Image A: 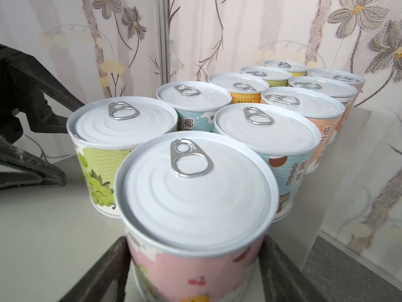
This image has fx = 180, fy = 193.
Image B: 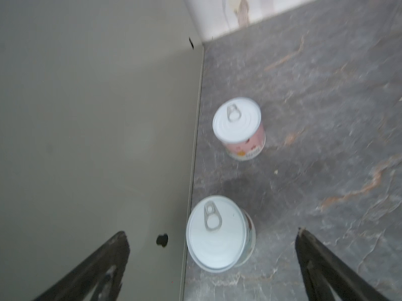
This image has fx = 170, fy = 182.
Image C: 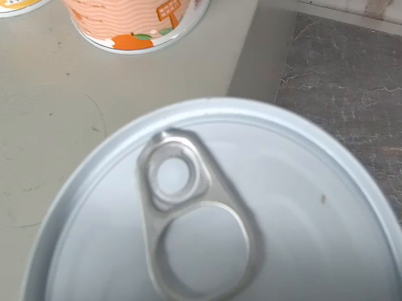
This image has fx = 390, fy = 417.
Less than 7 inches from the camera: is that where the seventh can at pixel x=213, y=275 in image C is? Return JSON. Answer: {"result": true}
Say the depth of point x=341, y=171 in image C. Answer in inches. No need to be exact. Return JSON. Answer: {"result_in": 3}
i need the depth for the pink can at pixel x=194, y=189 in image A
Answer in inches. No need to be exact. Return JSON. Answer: {"result_in": 3}
